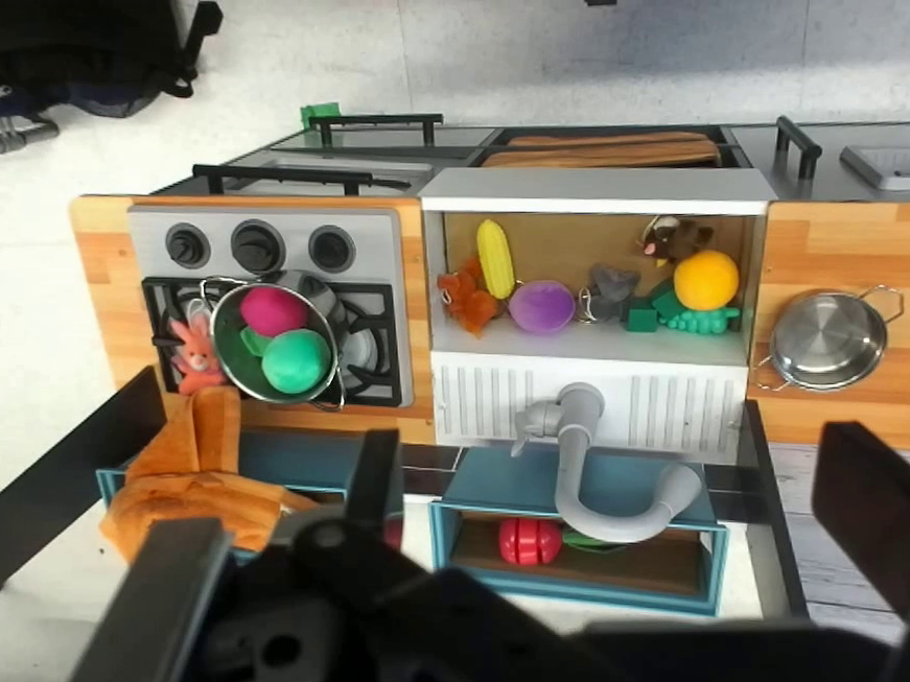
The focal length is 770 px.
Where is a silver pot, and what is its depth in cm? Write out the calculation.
Location: (829, 335)
Opposite edges: (829, 290), (829, 391)
Span in the image = 391 − 290 = 101 px
Physical span ≈ 9.8 cm
Depth = focal length × physical span / span in the image = 770 × 9.8 / 101 = 74.7 cm
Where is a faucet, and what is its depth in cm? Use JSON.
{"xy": [563, 419], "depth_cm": 78.4}
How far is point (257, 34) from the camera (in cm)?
133.8
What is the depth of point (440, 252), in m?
0.821
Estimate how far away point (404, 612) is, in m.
0.089
